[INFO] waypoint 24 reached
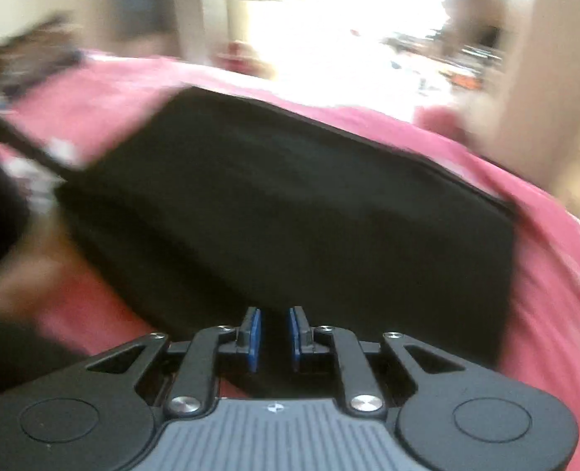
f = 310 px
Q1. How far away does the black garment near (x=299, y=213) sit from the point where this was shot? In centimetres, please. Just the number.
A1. 27.2

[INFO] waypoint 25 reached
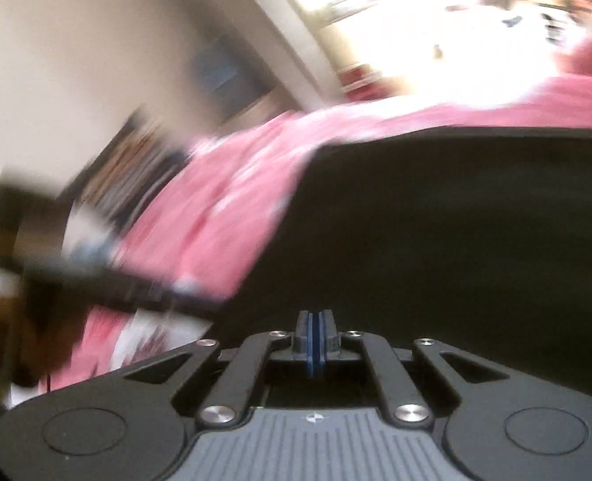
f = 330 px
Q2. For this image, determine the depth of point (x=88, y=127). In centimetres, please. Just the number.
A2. 118.6

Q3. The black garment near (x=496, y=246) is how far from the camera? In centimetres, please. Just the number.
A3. 15.3

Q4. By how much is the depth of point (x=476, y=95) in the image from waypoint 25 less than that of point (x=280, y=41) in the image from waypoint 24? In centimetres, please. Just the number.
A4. 173.3

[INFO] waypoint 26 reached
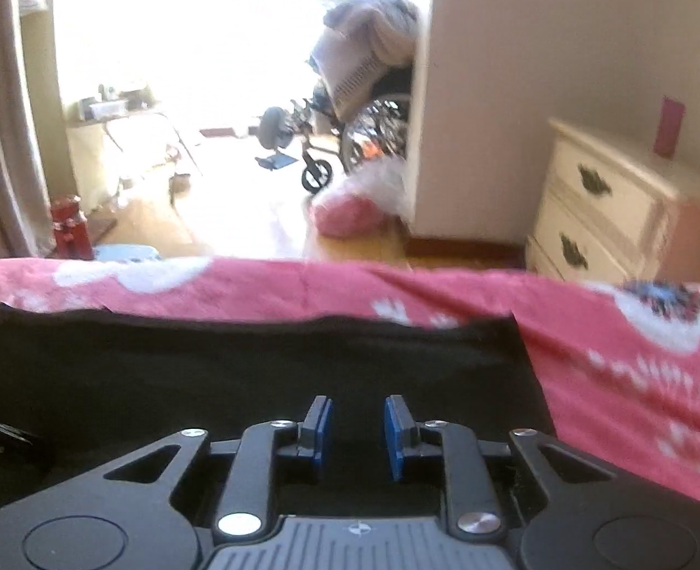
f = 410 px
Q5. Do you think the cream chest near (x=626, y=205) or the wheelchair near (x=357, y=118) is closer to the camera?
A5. cream chest

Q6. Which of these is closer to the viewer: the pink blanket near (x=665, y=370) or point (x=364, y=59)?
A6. pink blanket near (x=665, y=370)

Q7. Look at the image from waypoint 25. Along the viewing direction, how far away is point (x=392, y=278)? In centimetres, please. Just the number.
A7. 18.4

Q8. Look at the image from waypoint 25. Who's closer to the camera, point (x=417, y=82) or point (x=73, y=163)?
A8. point (x=73, y=163)

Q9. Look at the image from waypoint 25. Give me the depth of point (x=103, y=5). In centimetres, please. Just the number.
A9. 105.7

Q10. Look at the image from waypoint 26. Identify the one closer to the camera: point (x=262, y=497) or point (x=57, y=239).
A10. point (x=262, y=497)

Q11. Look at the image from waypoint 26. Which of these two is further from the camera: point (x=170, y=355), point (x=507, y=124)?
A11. point (x=507, y=124)

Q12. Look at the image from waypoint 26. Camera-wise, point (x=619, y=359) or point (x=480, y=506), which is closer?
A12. point (x=480, y=506)

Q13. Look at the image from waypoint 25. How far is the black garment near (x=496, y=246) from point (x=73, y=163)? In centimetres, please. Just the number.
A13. 152.0

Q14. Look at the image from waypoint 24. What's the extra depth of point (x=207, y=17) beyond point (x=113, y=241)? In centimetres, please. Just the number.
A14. 109.7

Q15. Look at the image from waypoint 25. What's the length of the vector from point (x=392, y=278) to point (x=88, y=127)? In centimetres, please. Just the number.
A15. 148.8

